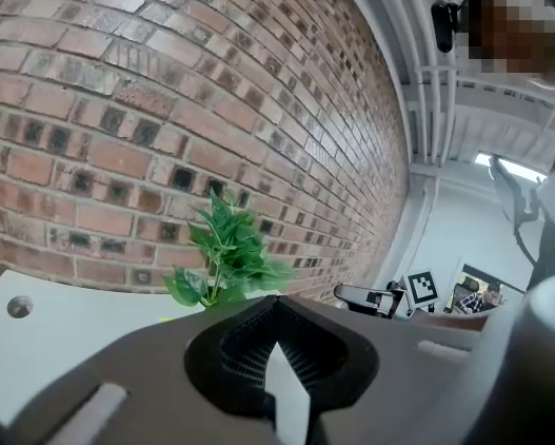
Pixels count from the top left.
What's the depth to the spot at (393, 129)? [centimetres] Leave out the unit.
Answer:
105.7
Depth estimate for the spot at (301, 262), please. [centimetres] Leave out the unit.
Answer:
68.6
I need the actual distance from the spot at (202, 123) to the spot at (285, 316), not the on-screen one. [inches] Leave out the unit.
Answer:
14.3
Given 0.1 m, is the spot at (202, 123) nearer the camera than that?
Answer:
no
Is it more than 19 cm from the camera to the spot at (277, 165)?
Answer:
yes
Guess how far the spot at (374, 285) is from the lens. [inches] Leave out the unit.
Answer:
105.9
